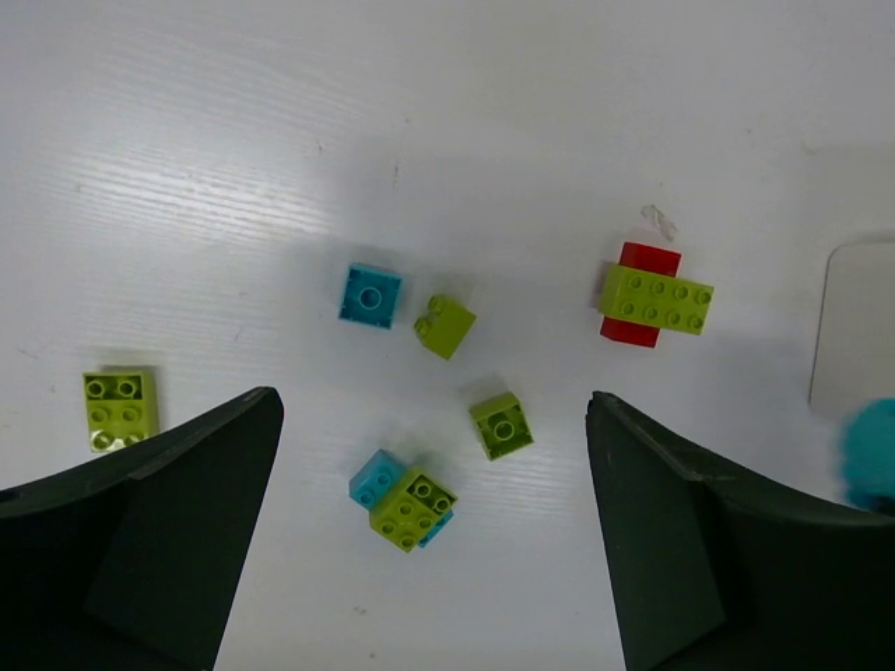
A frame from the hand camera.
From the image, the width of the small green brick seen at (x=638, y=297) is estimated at 0.030 m.
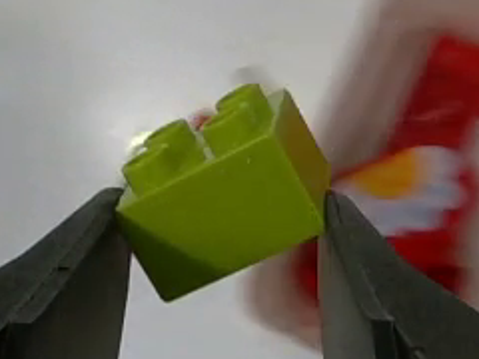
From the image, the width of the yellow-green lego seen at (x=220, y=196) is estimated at 0.036 m.
